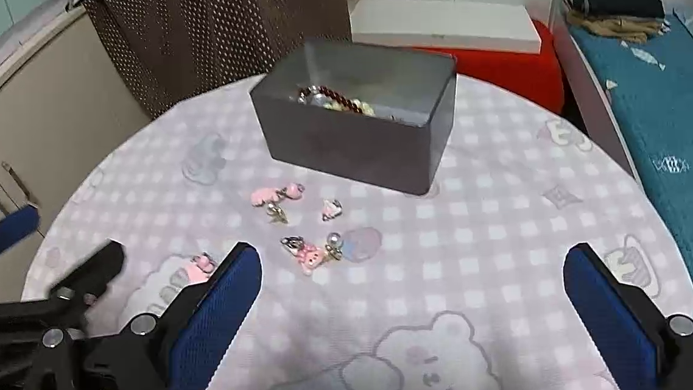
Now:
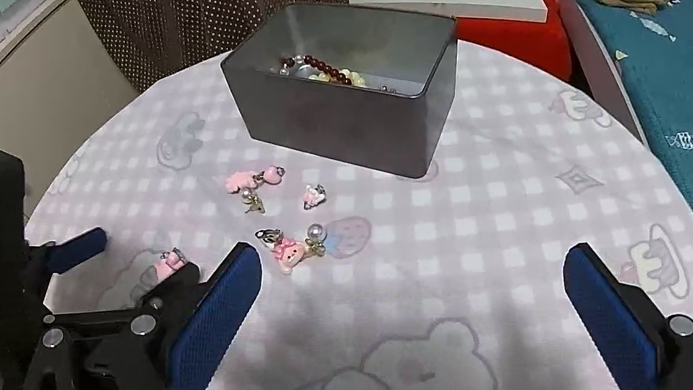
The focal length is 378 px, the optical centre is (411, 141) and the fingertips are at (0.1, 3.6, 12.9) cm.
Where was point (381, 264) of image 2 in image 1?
[390, 267]
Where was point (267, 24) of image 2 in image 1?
[285, 57]
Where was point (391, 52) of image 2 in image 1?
[398, 85]
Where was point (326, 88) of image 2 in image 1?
[340, 116]
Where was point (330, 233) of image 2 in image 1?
[346, 240]
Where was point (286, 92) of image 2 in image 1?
[304, 119]
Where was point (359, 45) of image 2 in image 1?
[369, 78]
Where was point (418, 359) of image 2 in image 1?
[423, 345]
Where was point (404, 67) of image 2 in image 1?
[410, 99]
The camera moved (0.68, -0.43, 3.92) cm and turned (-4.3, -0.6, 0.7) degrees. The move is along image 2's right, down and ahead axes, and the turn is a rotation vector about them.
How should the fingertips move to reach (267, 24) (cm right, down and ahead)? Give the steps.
Match in image 1: (285, 57)
Lens distortion: too large to triangulate
Depth by eye ~ 26.2 cm
Right of the camera ~ -11.0 cm
Down from the camera ~ -8.8 cm
Offset = (right, down, depth) - fingertips = (-11.0, -8.8, 26.2) - (0.1, 3.6, 12.9) = (-11.1, -12.4, 13.3) cm
Between the fingers? no
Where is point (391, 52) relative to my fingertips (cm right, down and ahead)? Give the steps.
Match in image 1: (398, 85)
Lens distortion: small
Corrected for the turn = (398, 85) rotated by (4.3, 0.6, -0.7) degrees = (401, 56)
Disparity in x = 401 - 391 = 10 px
Pixels from centre = 401 - 411 = -10 px
Depth = (focal length * move right - pixels from centre * move ahead) / disparity = (378 * 0.68 - (-10) * 3.92) / 10 = (257.04 - (-39.2)) / 10 = 296.24 / 10 = 29.6 cm
Right of the camera = (x - centre x) * depth / focal length = (391 - 411) * 29.6 / 378 = -1.6 cm
Down from the camera = (y - centre y) * depth / focal length = (52 - 141) * 29.6 / 378 = -7.0 cm
Offset = (right, down, depth) - fingertips = (-1.6, -7.0, 29.6) - (0.1, 3.6, 12.9) = (-1.7, -10.6, 16.7) cm
Between the fingers? no
